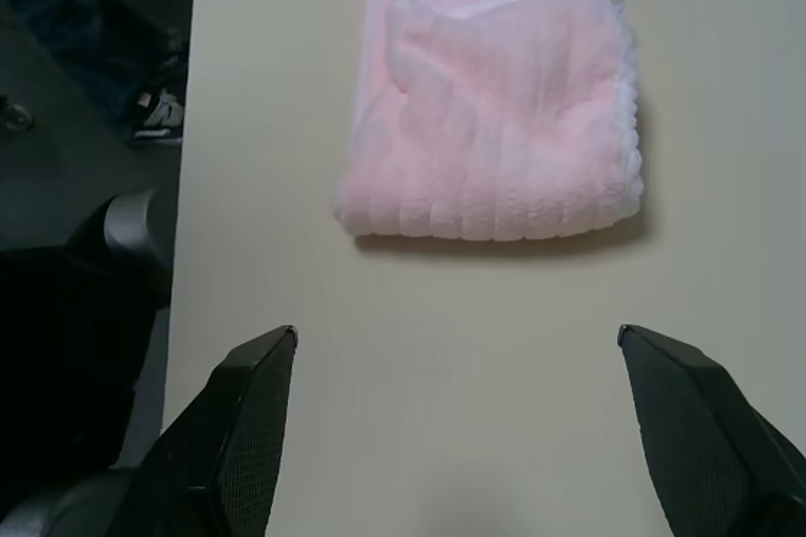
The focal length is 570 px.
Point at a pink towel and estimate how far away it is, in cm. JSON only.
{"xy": [494, 133], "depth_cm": 25.5}
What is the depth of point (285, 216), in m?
0.28
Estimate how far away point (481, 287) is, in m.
0.24
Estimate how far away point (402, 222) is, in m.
0.25
